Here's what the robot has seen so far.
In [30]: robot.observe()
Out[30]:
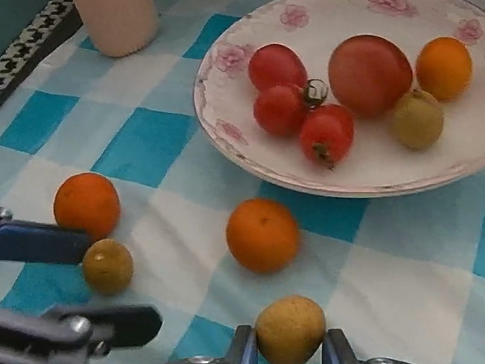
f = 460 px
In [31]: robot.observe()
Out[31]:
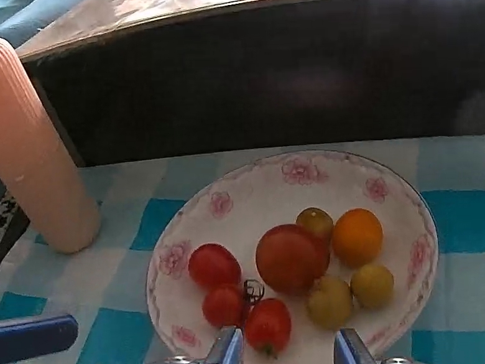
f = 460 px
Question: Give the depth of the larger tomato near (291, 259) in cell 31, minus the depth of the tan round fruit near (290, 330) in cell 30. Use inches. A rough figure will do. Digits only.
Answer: 5

